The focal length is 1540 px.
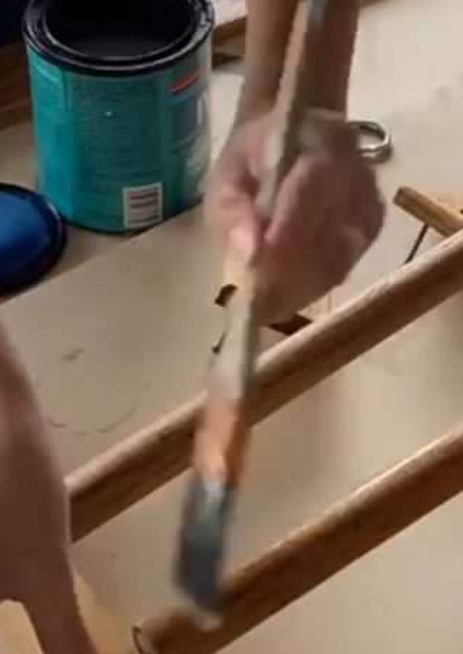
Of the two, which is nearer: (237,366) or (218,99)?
(237,366)

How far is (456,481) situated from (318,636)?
3.3 inches

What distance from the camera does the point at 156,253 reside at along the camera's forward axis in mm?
766

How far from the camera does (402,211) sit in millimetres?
780

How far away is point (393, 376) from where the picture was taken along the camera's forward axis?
705 millimetres

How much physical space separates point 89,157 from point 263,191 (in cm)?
20

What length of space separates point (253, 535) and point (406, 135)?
10.8 inches

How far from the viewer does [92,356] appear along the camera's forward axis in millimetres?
717

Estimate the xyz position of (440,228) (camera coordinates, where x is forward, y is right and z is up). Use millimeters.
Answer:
(763, 104, 49)

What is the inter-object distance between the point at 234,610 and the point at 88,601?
0.08m

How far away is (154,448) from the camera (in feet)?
1.97

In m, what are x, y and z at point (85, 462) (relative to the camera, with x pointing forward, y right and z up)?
(0.67, -0.06, -0.06)

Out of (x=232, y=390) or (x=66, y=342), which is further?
(x=66, y=342)

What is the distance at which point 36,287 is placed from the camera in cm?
75

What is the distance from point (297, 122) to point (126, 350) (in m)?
0.19

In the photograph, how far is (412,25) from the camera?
0.93 metres

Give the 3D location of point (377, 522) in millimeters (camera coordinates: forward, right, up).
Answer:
(568, 54, -71)

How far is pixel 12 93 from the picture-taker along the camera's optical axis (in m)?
0.86

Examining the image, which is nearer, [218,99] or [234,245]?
[234,245]

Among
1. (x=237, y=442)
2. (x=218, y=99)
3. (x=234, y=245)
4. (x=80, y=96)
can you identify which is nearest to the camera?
(x=237, y=442)

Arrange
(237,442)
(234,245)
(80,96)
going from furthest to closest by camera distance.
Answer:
(80,96)
(234,245)
(237,442)

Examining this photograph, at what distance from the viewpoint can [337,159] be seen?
590 millimetres

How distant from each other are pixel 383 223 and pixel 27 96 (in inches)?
10.7
